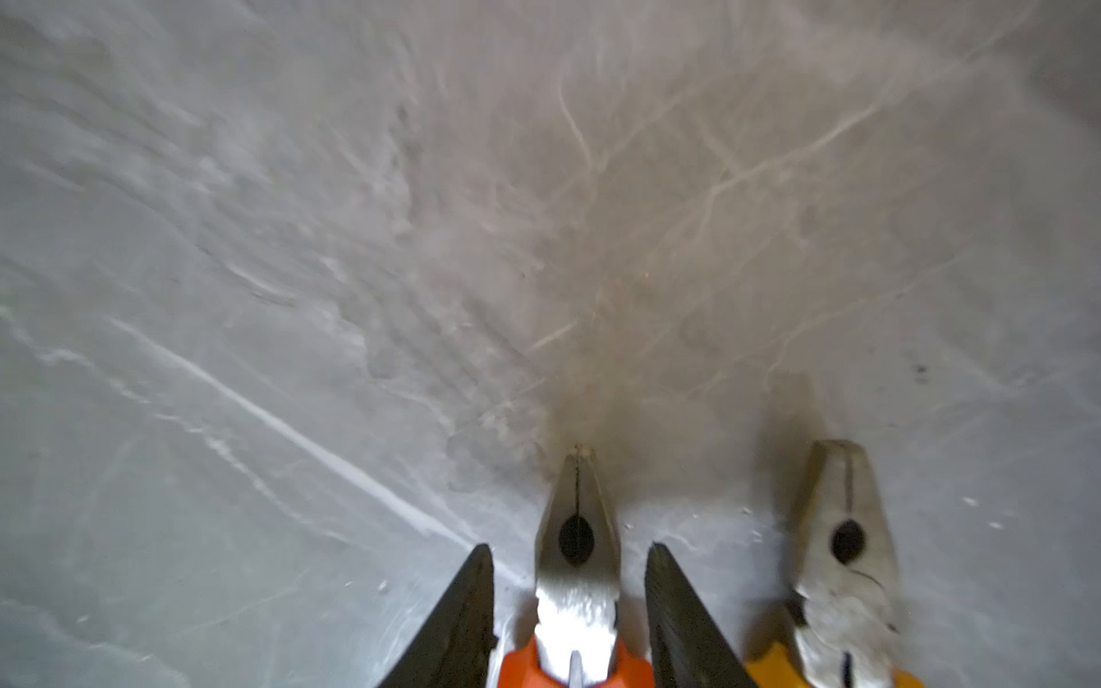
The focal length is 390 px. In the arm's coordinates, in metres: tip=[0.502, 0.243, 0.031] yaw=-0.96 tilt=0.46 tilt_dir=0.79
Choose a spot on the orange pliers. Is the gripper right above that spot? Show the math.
Orange pliers: at (576, 595)
Where the gripper would land: (565, 558)
Gap right in the picture ~ 0.003 m
Gap up in the picture ~ -0.010 m
Picture right, in the arm's axes = (cos(yaw), sin(yaw)) = (cos(-0.96), sin(-0.96)) = (0.574, -0.819)
Picture up, in the arm's axes = (-sin(yaw), cos(yaw)) = (0.819, 0.574)
Move = gap right * picture right + gap up * picture up = 0.003 * (0.574, -0.819) + (-0.010) * (0.819, 0.574) = (-0.006, -0.008) m
New position = tip + move = (0.502, 0.243) + (-0.006, -0.008) = (0.496, 0.235) m
Distance to move = sqrt((-0.006)**2 + (-0.008)**2) = 0.010 m
Lined up (within 0.02 m)? 0.010 < 0.02, so yes
